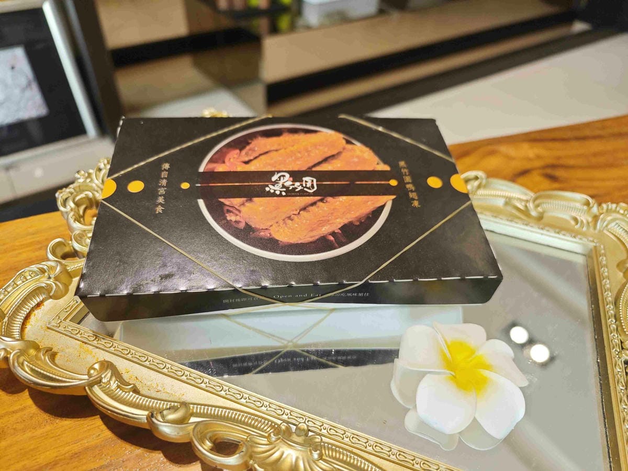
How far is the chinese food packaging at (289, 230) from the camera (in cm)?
27.1
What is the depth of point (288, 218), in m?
0.251
